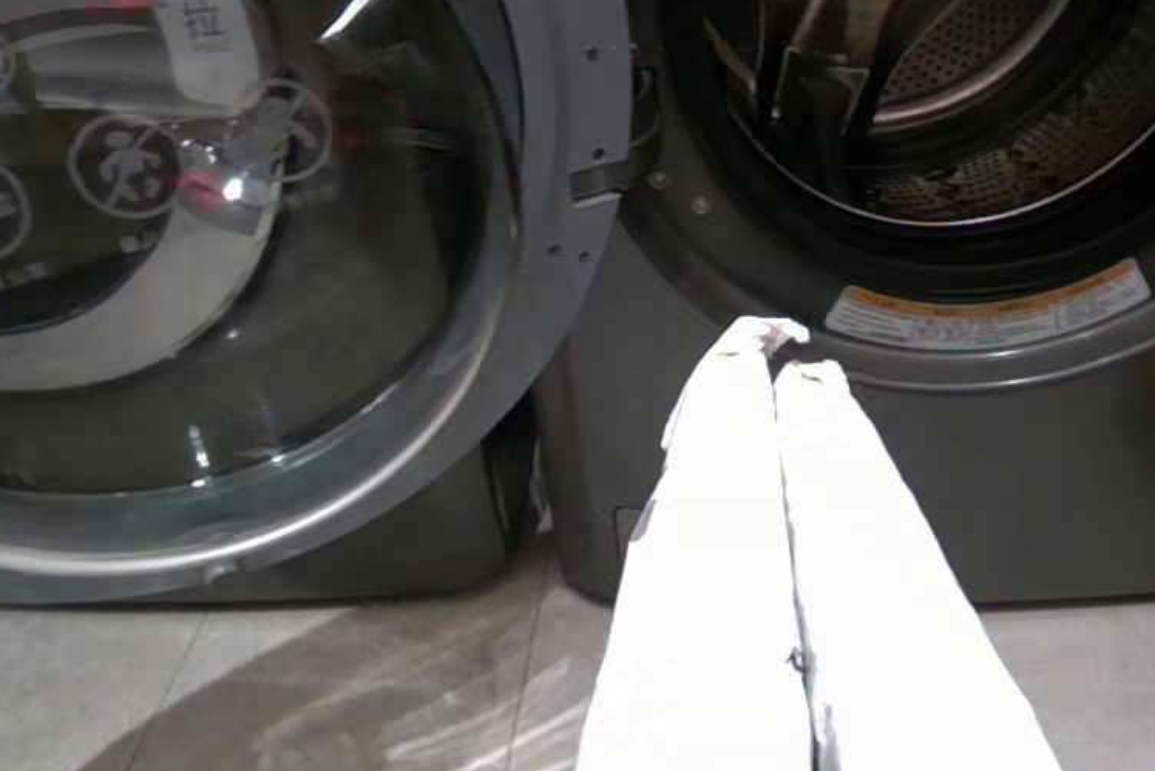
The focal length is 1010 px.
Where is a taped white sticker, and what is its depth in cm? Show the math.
Pixel: (873, 317)
Opposite edges: (827, 327), (1151, 296)
Apparent size = sqrt((1151 - 827)^2 + (327 - 296)^2) = 325 px
True size: about 24.4 cm
Distance = focal length * true size / apparent size = 1010 * 24.4 / 325 = 75.8 cm
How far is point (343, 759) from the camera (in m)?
0.872
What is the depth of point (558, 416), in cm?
82.4
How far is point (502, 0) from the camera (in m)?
0.520
